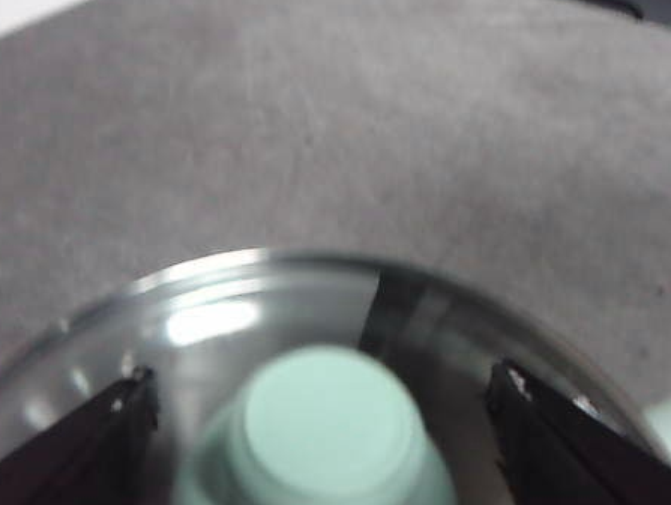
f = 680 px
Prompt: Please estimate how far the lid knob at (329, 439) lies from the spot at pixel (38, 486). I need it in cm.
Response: approx. 4.1 centimeters

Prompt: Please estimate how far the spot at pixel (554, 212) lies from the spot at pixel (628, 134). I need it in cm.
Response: approx. 12.4 centimeters

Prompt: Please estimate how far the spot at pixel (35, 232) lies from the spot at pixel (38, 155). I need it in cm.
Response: approx. 7.6 centimeters

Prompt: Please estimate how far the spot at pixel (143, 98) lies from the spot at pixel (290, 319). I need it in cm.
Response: approx. 36.9 centimeters

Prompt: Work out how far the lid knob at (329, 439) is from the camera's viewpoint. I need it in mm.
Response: approx. 105 millimeters

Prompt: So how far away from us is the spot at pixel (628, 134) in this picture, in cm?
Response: approx. 51.6 centimeters

